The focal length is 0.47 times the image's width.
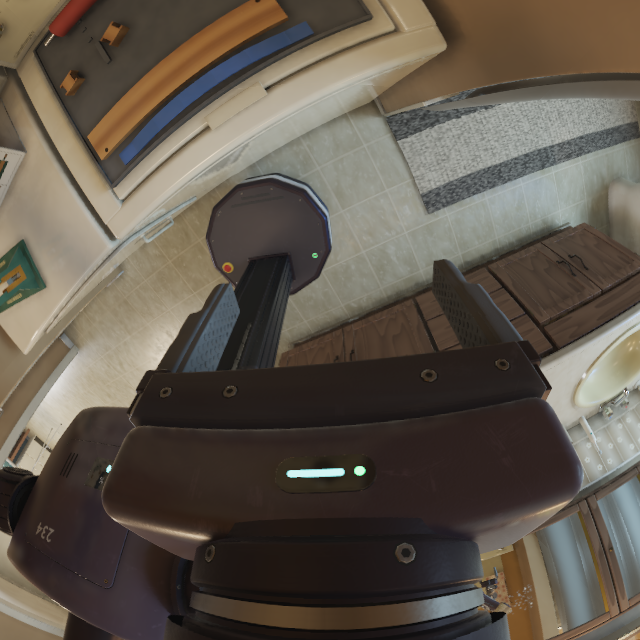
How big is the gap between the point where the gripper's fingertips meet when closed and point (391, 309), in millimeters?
1285

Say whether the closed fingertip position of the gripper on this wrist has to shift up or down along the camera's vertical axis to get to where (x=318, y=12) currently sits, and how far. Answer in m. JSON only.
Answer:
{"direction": "up", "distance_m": 0.409}

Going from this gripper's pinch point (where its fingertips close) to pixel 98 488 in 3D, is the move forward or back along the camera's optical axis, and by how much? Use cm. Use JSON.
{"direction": "forward", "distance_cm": 5.7}

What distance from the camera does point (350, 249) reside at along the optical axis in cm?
144.1

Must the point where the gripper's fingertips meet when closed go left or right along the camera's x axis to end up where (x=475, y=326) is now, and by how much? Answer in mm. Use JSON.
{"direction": "right", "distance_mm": 52}

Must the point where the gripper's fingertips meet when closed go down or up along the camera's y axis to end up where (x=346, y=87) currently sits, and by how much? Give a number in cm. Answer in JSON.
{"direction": "up", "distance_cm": 33.5}

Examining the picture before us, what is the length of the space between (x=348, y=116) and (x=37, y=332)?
140.0 centimetres

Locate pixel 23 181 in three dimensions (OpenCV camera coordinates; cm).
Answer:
(-64.9, -30.3, 37.7)

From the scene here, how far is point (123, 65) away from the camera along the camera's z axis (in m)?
0.284

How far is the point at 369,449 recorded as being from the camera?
5.5cm

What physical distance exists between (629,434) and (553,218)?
118.7cm

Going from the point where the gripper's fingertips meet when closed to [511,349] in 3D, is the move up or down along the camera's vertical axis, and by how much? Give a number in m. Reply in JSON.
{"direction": "down", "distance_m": 0.027}

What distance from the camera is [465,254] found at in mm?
1427

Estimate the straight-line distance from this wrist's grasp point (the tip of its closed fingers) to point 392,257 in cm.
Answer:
137.5

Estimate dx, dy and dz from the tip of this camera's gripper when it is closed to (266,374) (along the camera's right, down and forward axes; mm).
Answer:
(-21, 33, -84)

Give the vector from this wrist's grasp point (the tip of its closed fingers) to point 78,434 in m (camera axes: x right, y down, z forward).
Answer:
(-0.324, 0.169, 0.123)

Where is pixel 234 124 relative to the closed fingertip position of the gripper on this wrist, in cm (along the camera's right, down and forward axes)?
(-13.5, -27.3, 20.9)

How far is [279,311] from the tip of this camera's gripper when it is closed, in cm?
79.8

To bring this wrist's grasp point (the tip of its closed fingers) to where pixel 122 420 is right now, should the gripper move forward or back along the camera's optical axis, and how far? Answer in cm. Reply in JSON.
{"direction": "forward", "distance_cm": 13.8}

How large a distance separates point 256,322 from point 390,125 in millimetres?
1004
